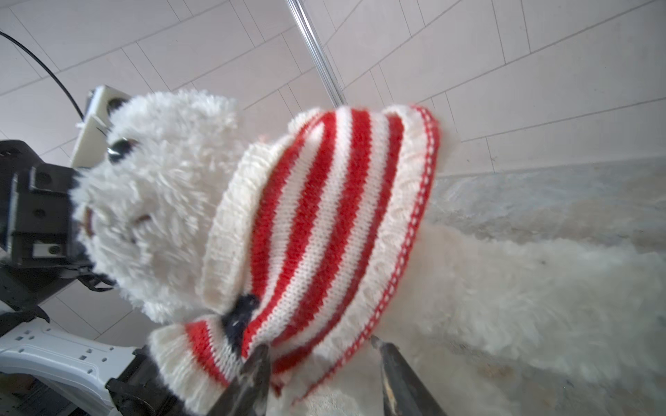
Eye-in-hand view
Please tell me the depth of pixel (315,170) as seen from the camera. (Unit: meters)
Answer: 0.100 m or so.
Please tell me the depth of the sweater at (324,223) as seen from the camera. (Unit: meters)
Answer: 0.098 m or so.
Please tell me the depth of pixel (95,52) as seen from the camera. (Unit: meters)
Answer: 0.567 m or so.
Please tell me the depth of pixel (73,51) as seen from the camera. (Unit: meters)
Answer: 0.552 m or so.
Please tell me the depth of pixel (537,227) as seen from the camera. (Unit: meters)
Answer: 0.358 m or so.
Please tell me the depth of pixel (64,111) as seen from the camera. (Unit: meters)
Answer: 0.547 m or so.
